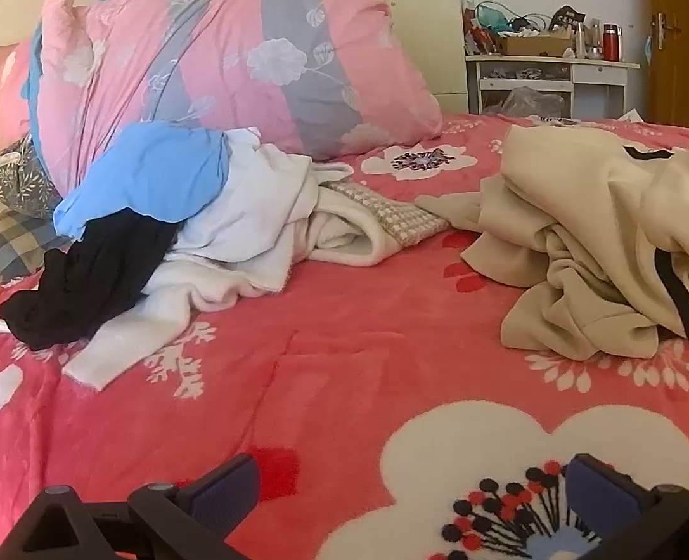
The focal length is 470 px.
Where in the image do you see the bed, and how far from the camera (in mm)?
(346, 358), 368 mm

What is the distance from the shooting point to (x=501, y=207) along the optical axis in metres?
0.423

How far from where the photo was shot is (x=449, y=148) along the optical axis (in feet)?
3.188

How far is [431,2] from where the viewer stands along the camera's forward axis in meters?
1.910

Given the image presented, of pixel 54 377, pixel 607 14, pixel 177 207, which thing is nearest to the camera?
pixel 54 377

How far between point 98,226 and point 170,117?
38.5 centimetres

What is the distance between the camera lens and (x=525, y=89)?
190.9 centimetres

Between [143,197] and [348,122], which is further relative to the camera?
[348,122]

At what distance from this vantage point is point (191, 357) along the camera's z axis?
40.7cm

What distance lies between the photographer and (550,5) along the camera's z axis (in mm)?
1981

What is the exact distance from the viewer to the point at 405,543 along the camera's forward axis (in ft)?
0.691

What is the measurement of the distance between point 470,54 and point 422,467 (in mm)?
2193

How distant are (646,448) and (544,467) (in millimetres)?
68

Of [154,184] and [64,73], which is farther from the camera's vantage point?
[64,73]

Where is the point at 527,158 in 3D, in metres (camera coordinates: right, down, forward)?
(0.164, -0.116, 0.402)

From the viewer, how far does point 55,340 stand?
0.469 metres

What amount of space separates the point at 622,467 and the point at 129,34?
3.400 ft

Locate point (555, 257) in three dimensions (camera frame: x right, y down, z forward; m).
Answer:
(0.177, -0.022, 0.372)
